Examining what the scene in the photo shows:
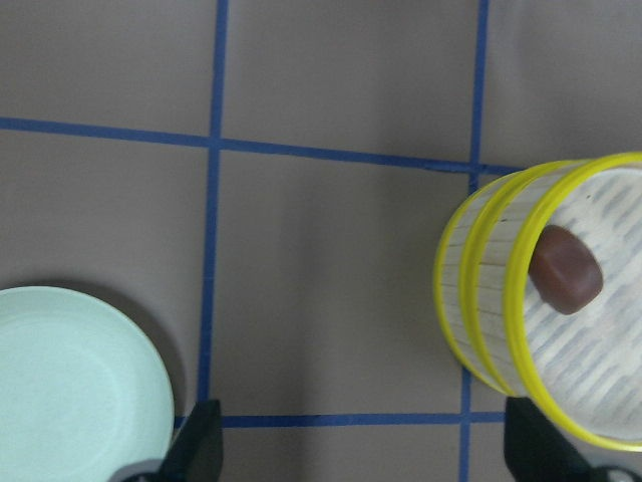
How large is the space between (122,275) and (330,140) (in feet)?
0.711

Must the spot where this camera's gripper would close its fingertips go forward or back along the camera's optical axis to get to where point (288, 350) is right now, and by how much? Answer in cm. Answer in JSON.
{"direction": "forward", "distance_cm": 25.3}

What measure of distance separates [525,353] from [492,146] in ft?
0.726

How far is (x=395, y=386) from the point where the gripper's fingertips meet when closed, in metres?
0.286

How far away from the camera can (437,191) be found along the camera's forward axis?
44.5 cm

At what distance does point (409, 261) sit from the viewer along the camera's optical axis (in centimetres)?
43.8

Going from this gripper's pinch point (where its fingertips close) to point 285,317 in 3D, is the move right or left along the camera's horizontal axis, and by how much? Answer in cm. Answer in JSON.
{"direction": "left", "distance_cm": 4.8}

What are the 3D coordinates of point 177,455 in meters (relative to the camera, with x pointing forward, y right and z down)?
(0.115, -0.037, 0.053)

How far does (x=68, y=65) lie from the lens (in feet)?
1.276

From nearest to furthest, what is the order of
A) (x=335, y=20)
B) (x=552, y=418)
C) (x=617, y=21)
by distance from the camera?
(x=552, y=418) → (x=335, y=20) → (x=617, y=21)

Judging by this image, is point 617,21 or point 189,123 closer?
point 189,123

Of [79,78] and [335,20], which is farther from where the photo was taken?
[335,20]

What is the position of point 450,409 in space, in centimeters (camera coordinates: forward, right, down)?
(44.0, 11.9, 16.0)

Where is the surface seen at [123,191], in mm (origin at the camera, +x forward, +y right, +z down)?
(393, -171, -41)

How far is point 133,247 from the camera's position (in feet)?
1.289

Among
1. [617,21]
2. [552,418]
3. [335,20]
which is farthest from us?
[617,21]

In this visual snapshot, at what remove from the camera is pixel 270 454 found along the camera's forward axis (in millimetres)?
407

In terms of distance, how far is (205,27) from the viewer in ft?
1.348

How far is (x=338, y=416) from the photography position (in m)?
0.420

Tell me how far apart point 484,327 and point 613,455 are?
25.5cm

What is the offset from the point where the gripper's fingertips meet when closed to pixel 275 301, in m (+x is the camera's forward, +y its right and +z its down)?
(0.253, -0.056, -0.004)

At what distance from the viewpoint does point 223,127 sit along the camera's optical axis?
410mm

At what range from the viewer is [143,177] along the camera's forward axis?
39.7 cm

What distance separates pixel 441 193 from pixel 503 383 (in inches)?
7.05

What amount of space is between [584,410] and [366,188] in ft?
0.843

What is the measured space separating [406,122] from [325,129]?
0.260 feet

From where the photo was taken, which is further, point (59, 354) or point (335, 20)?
point (335, 20)
